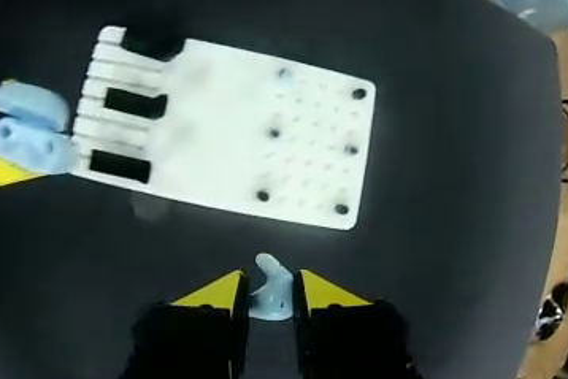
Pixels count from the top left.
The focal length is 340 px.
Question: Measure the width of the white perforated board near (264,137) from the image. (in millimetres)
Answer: 157mm

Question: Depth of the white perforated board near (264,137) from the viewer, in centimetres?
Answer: 32.3cm

